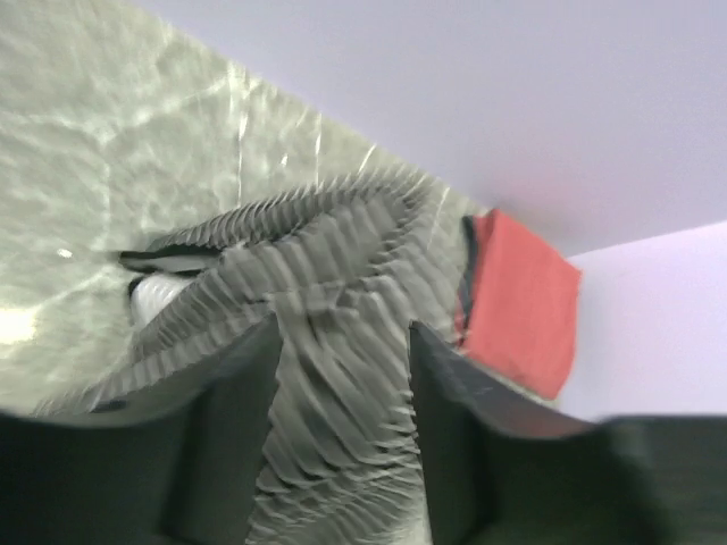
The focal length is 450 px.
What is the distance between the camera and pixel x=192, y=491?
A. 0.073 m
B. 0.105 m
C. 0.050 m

A.

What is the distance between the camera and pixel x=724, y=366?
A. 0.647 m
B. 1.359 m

A.

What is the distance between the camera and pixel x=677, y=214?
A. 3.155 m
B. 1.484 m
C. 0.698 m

C.

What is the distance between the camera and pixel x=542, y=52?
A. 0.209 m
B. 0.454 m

B.

